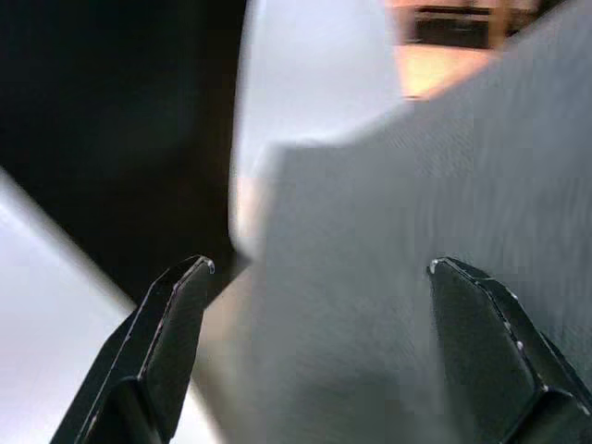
(1) Is the spot at [503, 204] located more distant from the camera compared to the spot at [447, 144]?
A: Yes
B: No
Solution: B
(2) Say the depth of the spot at [482, 225].
A: 22.9 centimeters
B: 48.8 centimeters
C: 10.7 centimeters
Solution: C
(3) In the actual world, the spot at [456, 293] is how far from the spot at [415, 345]?
A: 2.3 centimeters
B: 1.1 centimeters
Solution: A
(4) Work out whether the spot at [456, 293] or the spot at [374, 302] is the more distant one.
A: the spot at [456, 293]
B: the spot at [374, 302]
Solution: B
